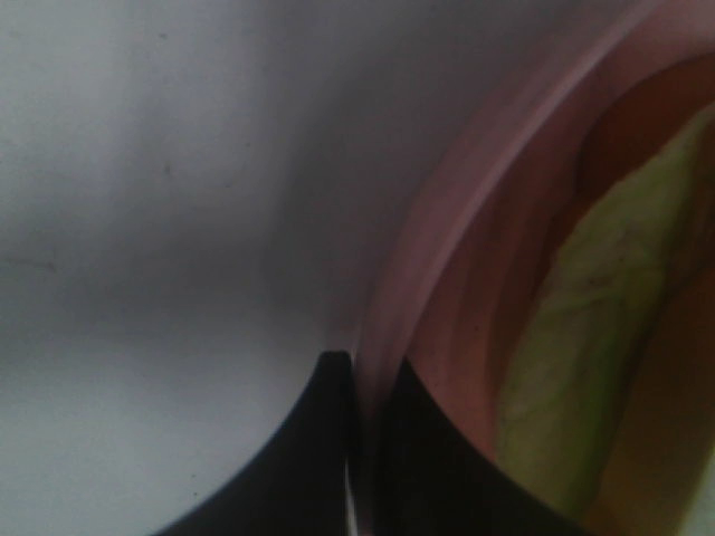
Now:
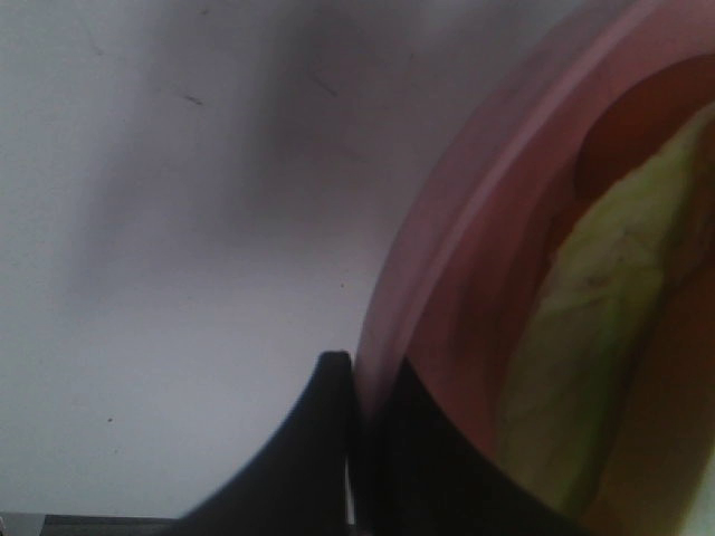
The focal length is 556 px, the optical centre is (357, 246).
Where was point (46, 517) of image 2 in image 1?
out of view
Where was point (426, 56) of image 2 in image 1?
[185, 171]
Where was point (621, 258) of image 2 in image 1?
moved
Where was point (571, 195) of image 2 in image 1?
moved
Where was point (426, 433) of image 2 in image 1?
on the gripper
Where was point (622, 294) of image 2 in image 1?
moved
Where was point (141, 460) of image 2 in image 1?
out of view
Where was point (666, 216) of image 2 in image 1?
moved
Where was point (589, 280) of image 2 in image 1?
moved
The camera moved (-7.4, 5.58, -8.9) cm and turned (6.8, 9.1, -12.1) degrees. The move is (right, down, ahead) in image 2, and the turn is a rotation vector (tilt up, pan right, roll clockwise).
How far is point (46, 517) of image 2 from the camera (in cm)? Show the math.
Same point in image 1: out of view, so can't triangulate
Depth by eye ~ 21.0 cm
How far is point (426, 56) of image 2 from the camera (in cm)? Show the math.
Same point in image 1: (185, 171)
Lens distortion: small
Without the rotation = (185, 171) rotated by (-6.8, -9.1, 12.1) degrees = (100, 189)
Disparity in x = 100 - 426 = -326 px
Pixels from centre = 100 - 357 = -257 px
Depth = (focal length * move right - pixels from centre * move ahead) / disparity = (556 * (-7.4) - (-257) * (-8.9)) / (-326) = (-4114.4 - 2287.3) / (-326) = -6401.7 / (-326) = 19.6 cm
